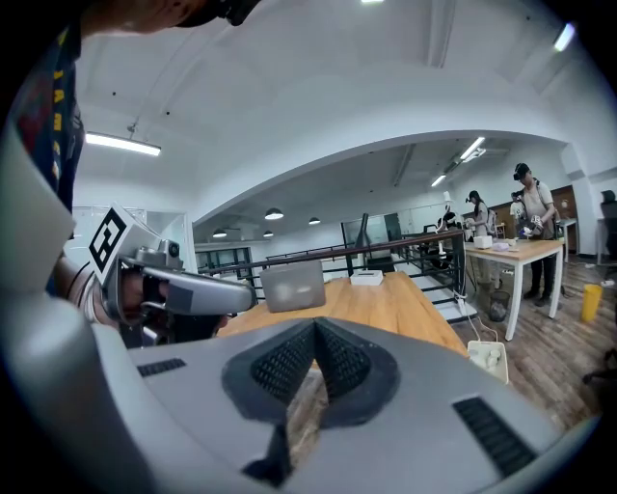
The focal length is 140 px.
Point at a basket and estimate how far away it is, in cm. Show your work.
Location: (292, 286)
Edge pixels: (263, 291), (323, 282)
Span in pixels = √((323 - 263)² + (291 - 282)²) = 61 px
Real span ≈ 32.6 cm
Depth = focal length × real span / span in pixels = 140 × 32.6 / 61 = 74.8 cm
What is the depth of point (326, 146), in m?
1.634
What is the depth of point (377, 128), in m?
1.385
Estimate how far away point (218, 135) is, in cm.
222.7
